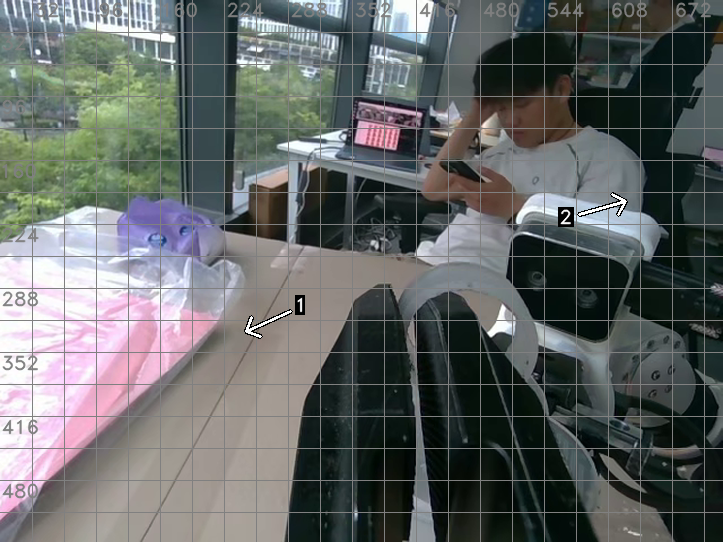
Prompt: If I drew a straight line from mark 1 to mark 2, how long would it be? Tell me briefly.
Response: That's roughly 865 mm.

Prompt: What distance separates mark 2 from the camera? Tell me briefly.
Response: It's 955 mm away.

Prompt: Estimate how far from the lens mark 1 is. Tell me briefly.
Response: I'd estimate 513 mm.

